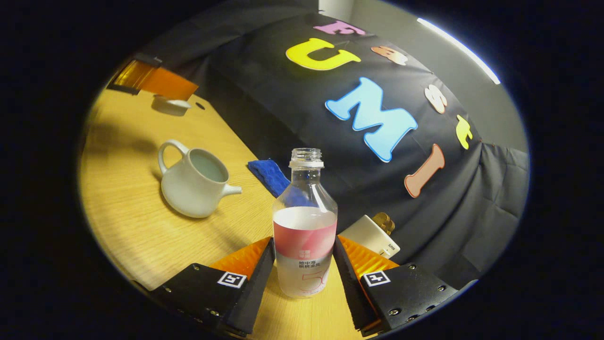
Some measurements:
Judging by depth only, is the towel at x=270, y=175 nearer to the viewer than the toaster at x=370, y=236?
No

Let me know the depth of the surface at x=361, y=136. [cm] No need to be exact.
56 cm

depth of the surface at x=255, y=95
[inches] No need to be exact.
23 in

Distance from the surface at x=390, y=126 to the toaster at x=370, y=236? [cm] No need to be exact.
51 cm

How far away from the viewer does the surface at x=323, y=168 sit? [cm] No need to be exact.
59 cm

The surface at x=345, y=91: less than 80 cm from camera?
Yes

